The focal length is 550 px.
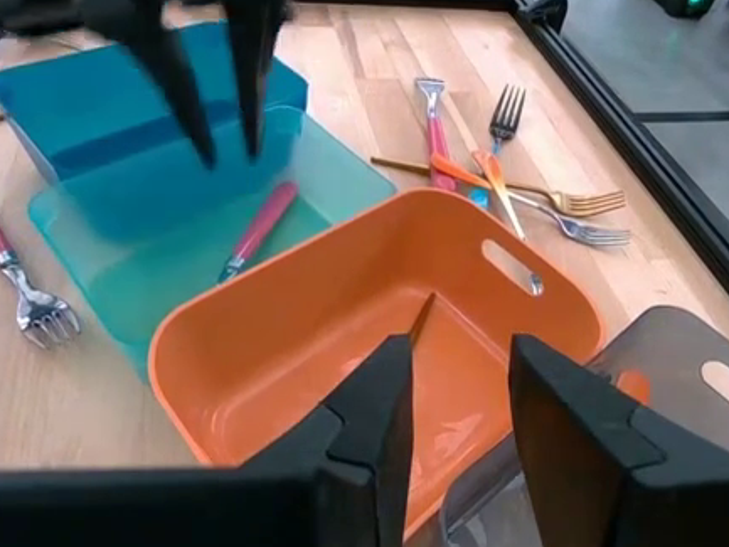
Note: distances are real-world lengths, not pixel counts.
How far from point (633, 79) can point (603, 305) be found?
8.716 ft

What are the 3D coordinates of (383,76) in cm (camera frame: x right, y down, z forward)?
(2.0, -20.5, 57.2)

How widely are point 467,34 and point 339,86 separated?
0.707ft

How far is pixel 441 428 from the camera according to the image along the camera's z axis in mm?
314

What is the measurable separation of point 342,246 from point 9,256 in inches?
8.35

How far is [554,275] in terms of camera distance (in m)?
0.303

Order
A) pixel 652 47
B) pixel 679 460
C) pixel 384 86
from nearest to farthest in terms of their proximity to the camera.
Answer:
pixel 679 460
pixel 384 86
pixel 652 47

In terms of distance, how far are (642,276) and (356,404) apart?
408 mm

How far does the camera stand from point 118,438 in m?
0.296

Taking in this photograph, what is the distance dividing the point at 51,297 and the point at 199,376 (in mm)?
126

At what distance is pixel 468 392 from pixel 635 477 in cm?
28.1

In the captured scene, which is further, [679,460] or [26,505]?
[679,460]

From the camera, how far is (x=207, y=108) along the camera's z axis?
1.615ft

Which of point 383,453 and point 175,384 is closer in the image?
point 383,453

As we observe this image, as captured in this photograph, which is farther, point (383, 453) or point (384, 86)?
point (384, 86)

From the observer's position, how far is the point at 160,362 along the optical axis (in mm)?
247

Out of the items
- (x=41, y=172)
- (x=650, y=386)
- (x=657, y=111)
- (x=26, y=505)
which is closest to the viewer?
(x=26, y=505)

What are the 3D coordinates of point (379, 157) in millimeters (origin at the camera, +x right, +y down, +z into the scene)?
(14, -101, 478)

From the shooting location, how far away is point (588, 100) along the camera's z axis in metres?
0.575

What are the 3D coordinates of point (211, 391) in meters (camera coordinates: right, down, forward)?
(-0.082, 0.063, 0.300)

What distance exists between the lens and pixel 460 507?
0.226 meters

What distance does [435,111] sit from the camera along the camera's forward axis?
521mm

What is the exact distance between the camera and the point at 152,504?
1.40 inches
